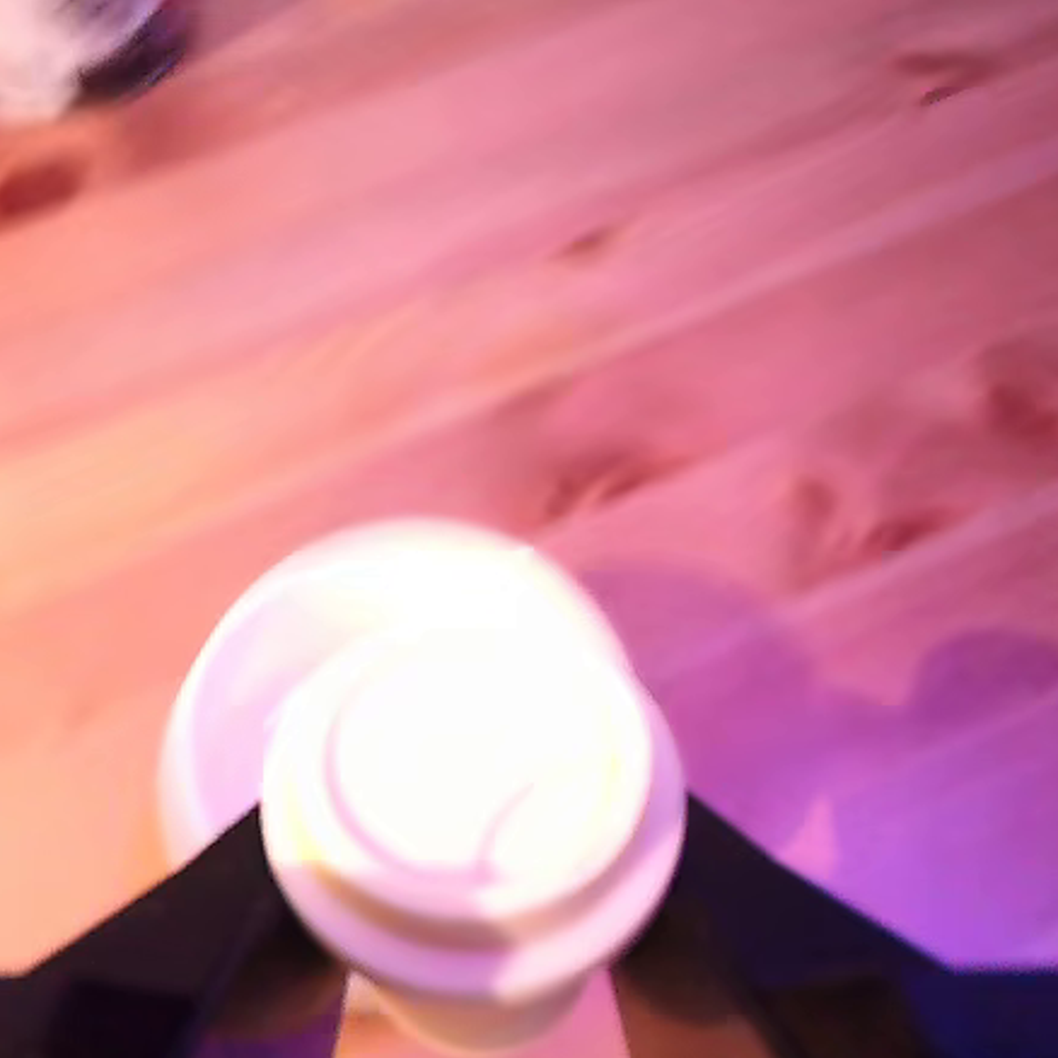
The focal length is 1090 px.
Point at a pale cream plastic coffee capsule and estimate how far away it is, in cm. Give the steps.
Pixel: (474, 795)
Endpoints: (337, 659), (615, 954)
Size in the image = sqrt((615 - 337)^2 + (954 - 659)^2) = 405 px
Real size ≈ 3.2 cm
Distance = focal length * real size / size in the image = 1090 * 3.2 / 405 = 8.6 cm
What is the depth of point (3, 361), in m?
0.343
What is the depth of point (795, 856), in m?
0.250
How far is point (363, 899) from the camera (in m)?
0.080
